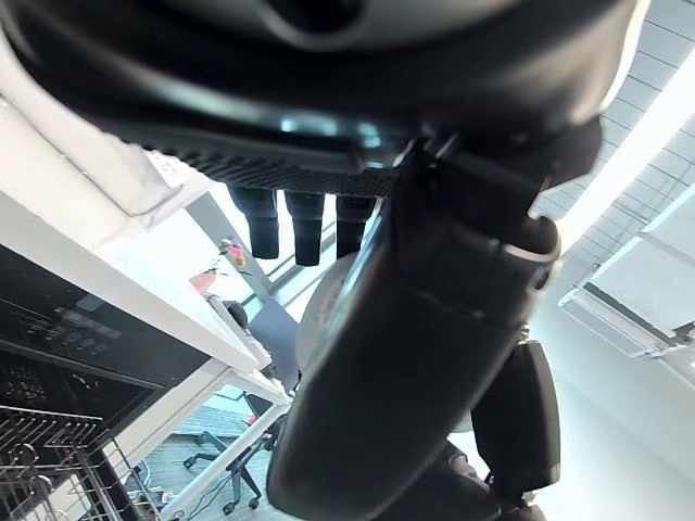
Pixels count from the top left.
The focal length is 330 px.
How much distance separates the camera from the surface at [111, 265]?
around 14.8 inches
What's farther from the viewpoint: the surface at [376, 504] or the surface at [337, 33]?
the surface at [376, 504]
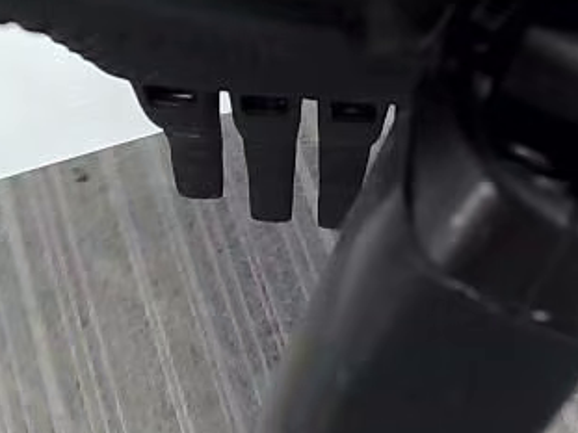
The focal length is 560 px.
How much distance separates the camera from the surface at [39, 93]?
around 22.6 inches
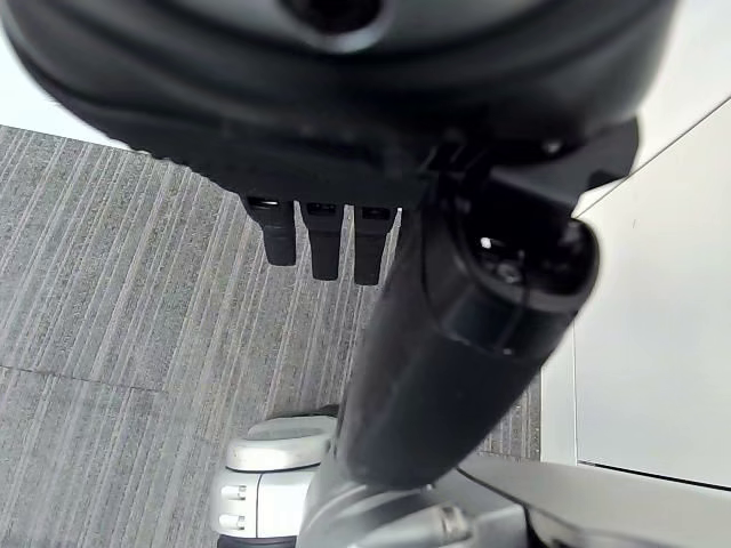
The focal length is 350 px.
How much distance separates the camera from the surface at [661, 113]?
around 17.3 inches
